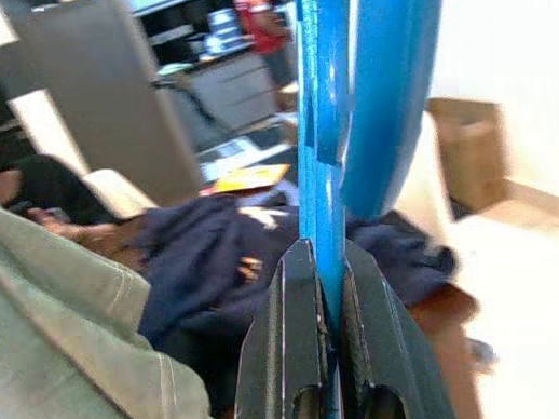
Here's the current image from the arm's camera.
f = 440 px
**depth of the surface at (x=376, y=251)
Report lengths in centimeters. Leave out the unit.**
39.6

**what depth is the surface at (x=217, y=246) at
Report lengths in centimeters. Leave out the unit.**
41.9

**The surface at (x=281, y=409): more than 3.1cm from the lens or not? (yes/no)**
Yes

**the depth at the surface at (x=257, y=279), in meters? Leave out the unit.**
0.399

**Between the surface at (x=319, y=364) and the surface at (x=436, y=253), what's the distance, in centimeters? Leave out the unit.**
39.7

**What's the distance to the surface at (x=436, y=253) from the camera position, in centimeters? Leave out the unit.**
43.7

